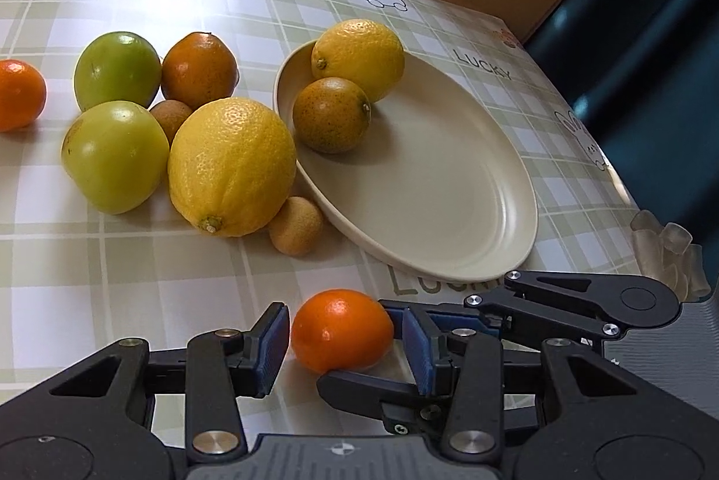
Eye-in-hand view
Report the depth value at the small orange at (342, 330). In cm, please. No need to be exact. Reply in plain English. The z-distance from the camera to the small orange at (342, 330) is 15 cm.
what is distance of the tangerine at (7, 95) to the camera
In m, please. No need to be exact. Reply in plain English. From the lens, the tangerine at (7, 95) is about 0.15 m away.
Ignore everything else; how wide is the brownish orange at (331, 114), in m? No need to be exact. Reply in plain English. From the image, the width of the brownish orange at (331, 114) is estimated at 0.04 m.
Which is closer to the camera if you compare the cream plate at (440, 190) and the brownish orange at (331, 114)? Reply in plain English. Comparing how far the cream plate at (440, 190) and the brownish orange at (331, 114) are from the camera, the nearer is the brownish orange.
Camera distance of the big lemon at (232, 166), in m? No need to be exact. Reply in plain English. Relative to the camera, the big lemon at (232, 166) sits at a depth of 0.16 m.
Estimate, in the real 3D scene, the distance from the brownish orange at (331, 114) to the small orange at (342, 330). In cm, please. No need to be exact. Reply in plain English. The small orange at (342, 330) lies at a distance from the brownish orange at (331, 114) of about 12 cm.
